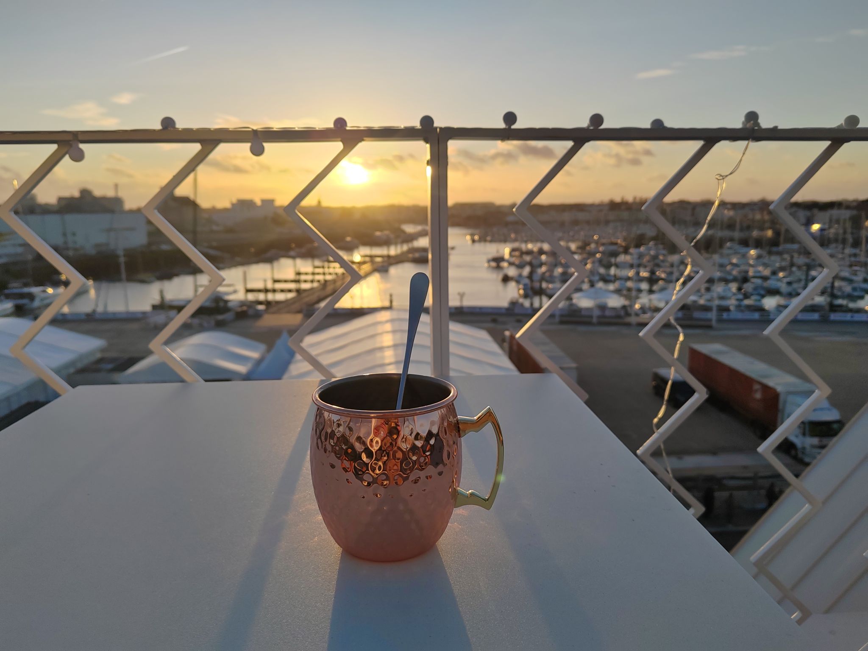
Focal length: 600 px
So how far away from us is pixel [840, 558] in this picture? 1.432 metres
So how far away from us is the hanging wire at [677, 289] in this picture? 1.393 metres
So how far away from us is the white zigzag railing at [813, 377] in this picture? 1.364 metres
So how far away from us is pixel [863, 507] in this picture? 1.427 metres
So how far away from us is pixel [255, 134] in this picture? 1.230 metres
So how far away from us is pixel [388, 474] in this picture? 0.627 metres
